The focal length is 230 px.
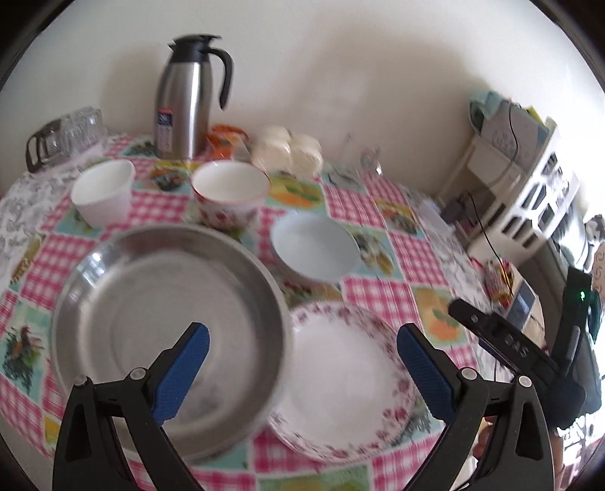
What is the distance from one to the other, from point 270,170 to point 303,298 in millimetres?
286

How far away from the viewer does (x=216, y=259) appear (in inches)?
9.26

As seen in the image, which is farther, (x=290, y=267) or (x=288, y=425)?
(x=290, y=267)

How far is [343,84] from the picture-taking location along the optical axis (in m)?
0.448

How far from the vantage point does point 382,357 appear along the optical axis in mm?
249

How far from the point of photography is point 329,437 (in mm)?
178

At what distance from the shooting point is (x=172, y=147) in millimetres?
378

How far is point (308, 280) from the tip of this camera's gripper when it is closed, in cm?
11.4

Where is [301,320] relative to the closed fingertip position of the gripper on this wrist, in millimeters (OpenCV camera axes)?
(0, 31, 116)

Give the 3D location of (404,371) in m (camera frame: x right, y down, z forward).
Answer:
(0.120, 0.130, 0.229)

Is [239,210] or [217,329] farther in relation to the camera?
[239,210]

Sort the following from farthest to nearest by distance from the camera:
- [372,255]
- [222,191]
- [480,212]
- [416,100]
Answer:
1. [480,212]
2. [416,100]
3. [372,255]
4. [222,191]

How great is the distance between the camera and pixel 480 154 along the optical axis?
0.492 meters

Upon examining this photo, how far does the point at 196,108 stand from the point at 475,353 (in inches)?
27.07

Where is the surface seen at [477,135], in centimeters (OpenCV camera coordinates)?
(54.0, -38.3, 48.2)

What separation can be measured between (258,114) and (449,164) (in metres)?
0.611

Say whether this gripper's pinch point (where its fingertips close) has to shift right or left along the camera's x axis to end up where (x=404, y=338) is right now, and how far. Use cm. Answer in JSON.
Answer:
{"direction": "right", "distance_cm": 4.9}

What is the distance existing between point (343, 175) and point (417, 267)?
25.8cm

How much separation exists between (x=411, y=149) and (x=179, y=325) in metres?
0.707

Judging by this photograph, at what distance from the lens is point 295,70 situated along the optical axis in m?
0.415

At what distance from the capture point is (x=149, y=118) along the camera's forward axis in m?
0.442

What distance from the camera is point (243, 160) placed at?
442 millimetres

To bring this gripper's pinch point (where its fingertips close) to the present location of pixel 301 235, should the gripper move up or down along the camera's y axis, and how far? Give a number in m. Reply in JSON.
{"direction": "up", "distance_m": 0.067}

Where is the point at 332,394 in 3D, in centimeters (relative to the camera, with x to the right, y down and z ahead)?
(3.2, 14.0, 21.1)

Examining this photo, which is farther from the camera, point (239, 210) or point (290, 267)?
point (239, 210)

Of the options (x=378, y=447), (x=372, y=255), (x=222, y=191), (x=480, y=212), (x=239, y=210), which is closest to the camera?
(x=378, y=447)

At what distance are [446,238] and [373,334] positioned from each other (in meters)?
0.414
